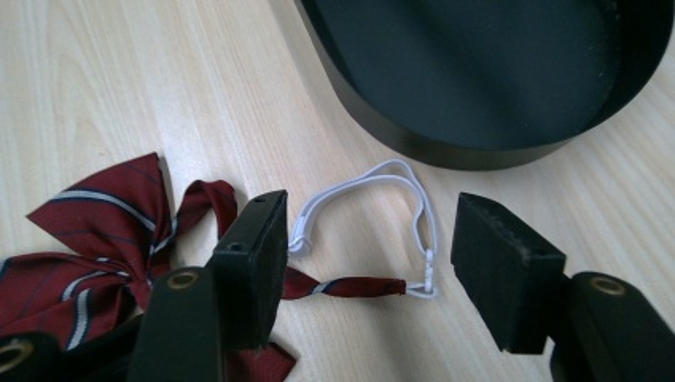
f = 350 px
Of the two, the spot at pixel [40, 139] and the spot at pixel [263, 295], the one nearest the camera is the spot at pixel [263, 295].
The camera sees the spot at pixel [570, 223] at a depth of 158 millimeters.
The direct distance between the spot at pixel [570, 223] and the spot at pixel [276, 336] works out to 144 millimeters.
